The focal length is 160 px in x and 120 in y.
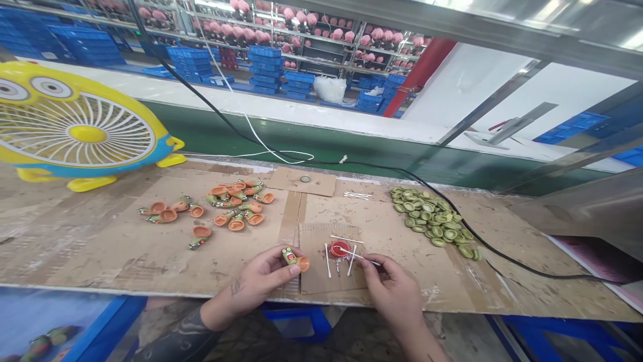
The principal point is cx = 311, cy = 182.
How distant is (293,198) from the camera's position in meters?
0.43

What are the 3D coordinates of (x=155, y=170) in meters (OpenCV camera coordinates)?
(-0.438, -0.044, 0.441)

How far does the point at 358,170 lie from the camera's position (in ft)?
1.90

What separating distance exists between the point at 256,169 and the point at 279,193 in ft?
0.46

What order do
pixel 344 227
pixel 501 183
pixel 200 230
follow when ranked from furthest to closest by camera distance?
pixel 501 183
pixel 344 227
pixel 200 230

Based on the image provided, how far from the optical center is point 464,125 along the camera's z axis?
2.530 feet

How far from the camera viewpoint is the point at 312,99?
313.3 cm

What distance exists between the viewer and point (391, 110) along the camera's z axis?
64.68 inches

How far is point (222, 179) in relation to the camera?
0.44m

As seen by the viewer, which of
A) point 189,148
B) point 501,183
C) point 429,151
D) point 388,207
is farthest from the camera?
point 429,151

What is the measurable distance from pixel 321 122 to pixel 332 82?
2870 millimetres

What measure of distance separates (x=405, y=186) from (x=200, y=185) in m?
0.63

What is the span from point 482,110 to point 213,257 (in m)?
1.20

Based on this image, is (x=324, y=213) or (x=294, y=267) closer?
(x=294, y=267)

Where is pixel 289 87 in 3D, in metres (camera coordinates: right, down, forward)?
(-0.401, -2.296, 2.878)

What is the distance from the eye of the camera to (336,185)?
494mm

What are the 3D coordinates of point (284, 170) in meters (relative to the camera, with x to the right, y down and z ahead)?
(-0.085, -0.051, 0.498)

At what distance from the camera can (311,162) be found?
1.901 feet

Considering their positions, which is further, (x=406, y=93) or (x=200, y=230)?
(x=406, y=93)

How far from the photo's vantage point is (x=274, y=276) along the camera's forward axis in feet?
0.73

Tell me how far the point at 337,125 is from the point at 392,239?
30.15 inches

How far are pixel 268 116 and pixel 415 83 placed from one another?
1573 millimetres

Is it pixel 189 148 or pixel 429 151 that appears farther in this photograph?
pixel 429 151
